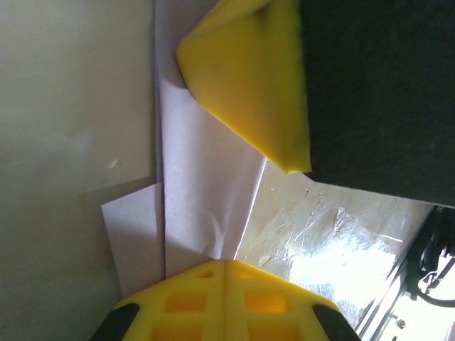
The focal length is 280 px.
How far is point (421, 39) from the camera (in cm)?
3.4
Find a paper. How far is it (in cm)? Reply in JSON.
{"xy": [133, 217], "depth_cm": 7.1}
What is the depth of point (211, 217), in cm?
8.9
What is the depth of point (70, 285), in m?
0.063
